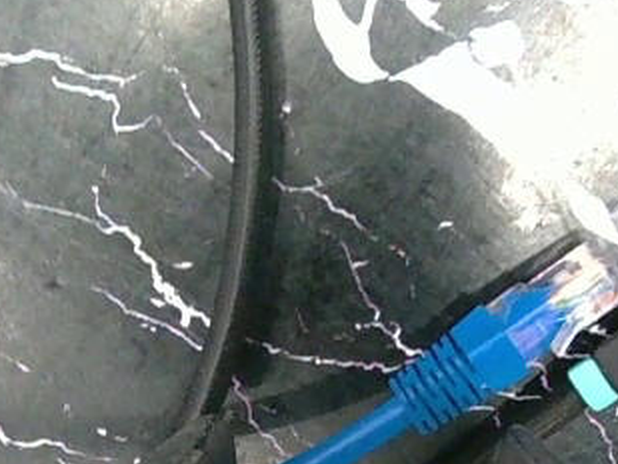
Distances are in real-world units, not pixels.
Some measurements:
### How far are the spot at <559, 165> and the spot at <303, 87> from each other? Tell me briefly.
Roughly 1.8 in.

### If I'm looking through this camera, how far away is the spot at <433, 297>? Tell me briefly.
6.1 in, roughly.

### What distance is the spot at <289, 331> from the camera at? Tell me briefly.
Roughly 6.2 in from the viewpoint.

